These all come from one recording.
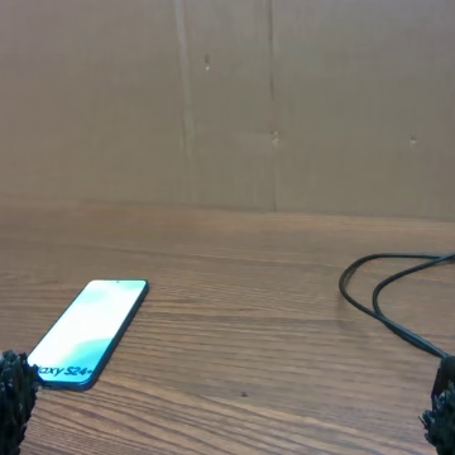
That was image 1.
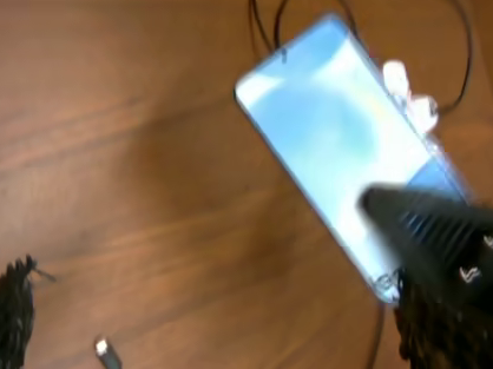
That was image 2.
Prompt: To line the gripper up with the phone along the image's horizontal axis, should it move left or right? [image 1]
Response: left

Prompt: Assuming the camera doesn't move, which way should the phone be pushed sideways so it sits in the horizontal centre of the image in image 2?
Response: left

